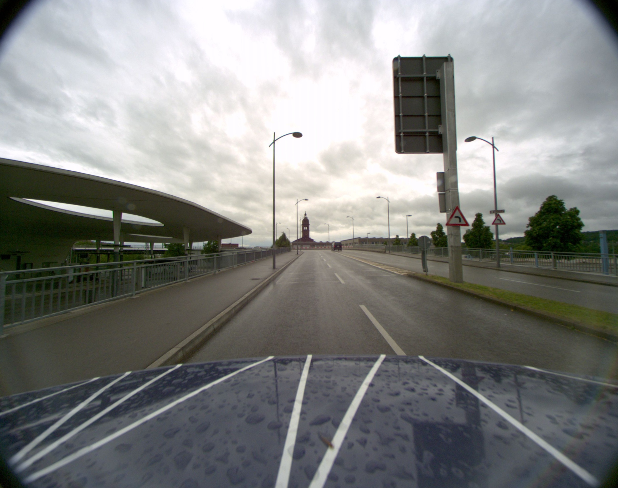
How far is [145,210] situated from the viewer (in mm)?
16854

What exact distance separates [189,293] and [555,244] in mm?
19073

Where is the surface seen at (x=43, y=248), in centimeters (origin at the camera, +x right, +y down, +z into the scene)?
(-4538, 39, 3697)

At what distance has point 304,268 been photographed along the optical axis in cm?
1533

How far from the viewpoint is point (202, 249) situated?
72.0m

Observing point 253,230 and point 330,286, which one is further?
point 253,230

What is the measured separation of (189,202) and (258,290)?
1389cm

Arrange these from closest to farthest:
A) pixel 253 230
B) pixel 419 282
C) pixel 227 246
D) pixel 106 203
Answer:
pixel 419 282 < pixel 106 203 < pixel 253 230 < pixel 227 246

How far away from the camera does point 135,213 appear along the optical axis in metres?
17.6

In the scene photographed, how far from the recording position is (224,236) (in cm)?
3888

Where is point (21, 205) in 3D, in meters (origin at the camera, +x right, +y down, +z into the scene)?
(-22.01, -3.16, 16.56)

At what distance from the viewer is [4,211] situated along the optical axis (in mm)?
17049

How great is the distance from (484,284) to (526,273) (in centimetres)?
512

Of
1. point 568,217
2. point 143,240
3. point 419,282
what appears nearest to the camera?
point 419,282

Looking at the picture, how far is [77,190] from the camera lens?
1247 cm

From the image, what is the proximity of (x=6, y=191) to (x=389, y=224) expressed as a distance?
116ft

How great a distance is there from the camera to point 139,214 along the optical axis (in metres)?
17.7

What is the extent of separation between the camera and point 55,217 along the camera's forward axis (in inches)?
806

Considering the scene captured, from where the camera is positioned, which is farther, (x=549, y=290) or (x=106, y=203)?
(x=106, y=203)

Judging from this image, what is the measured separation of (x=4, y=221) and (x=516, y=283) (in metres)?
39.9

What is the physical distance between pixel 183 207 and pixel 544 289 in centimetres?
2206

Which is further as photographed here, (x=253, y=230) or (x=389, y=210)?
(x=253, y=230)

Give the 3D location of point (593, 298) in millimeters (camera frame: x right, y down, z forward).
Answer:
(9098, 1664, 6981)
